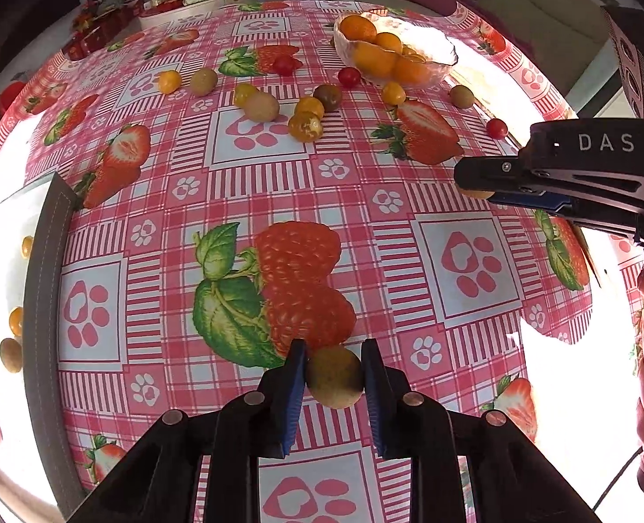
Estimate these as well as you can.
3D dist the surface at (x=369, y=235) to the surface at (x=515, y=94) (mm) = 328
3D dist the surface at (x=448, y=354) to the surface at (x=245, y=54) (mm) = 326
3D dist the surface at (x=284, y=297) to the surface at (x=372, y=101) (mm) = 180
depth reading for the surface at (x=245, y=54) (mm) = 222
